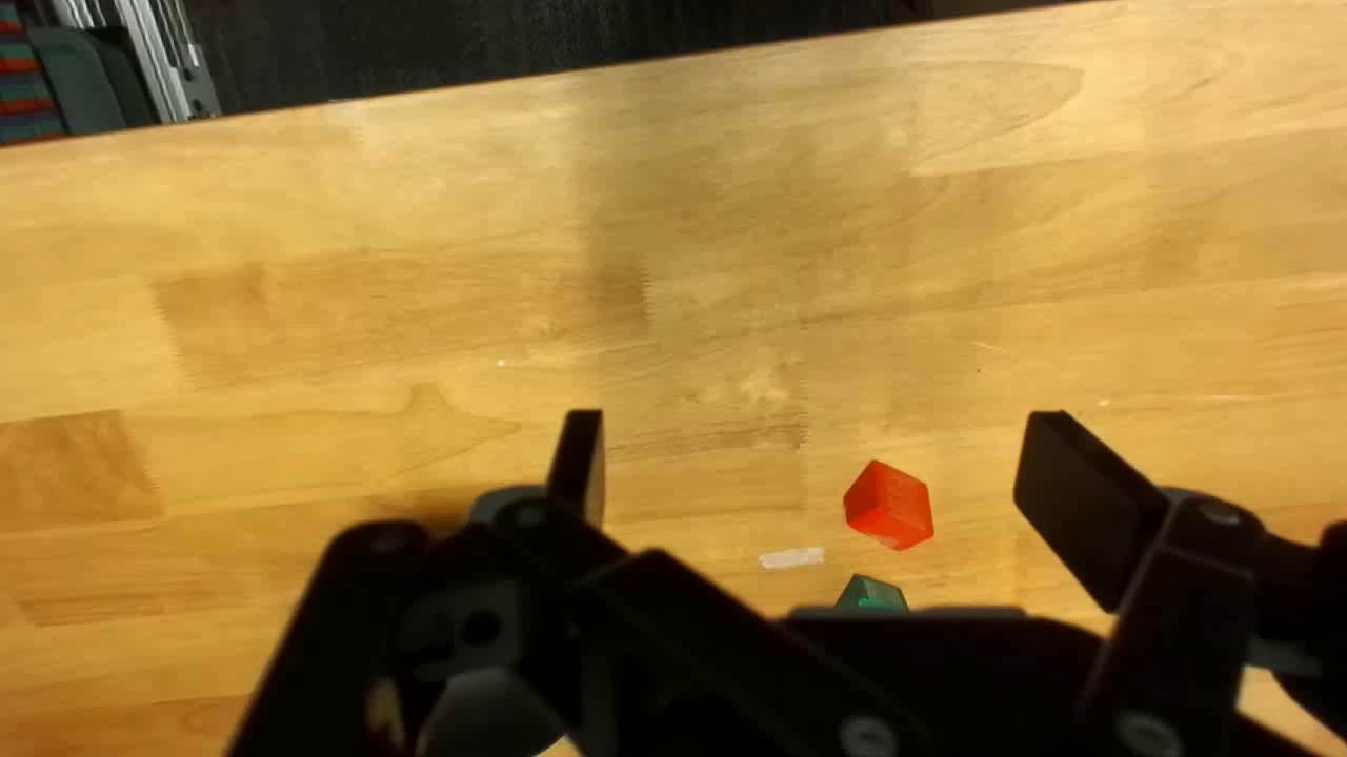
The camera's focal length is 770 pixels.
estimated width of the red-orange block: 2.0 inches
